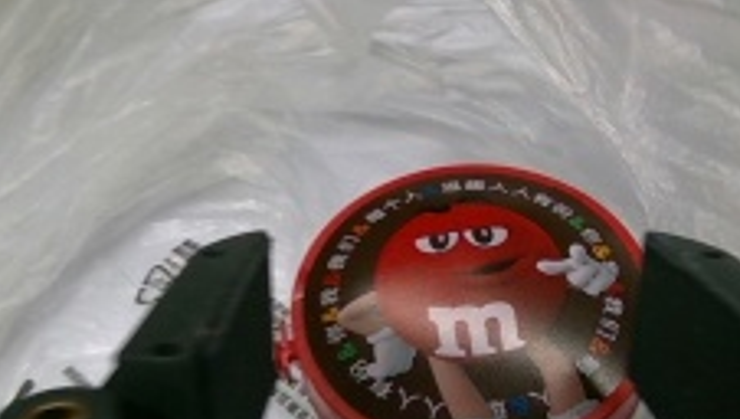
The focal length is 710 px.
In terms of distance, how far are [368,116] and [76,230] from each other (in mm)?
108

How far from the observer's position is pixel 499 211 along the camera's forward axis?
13.4 cm

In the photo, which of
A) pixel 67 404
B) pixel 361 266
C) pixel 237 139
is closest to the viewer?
pixel 67 404

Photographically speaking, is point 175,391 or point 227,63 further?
point 227,63

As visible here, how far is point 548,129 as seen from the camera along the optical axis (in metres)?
0.241

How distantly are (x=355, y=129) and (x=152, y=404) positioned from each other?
0.204 m

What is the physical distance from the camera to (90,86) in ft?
0.753

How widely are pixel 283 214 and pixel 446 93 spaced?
0.230 ft

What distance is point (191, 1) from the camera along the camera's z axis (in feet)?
0.762

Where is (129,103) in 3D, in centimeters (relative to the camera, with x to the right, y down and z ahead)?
(-7.7, -3.4, 23.5)

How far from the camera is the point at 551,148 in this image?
241 mm

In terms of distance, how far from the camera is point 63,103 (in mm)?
227

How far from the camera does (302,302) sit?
12.9cm

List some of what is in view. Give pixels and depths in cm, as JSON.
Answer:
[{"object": "tub", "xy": [460, 358], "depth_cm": 11.4}]

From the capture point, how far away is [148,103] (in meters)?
0.238

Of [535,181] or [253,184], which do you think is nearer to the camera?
[535,181]

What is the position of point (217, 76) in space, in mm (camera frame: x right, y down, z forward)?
(-51, -45, 246)

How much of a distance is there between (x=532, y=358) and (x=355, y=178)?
0.477 feet
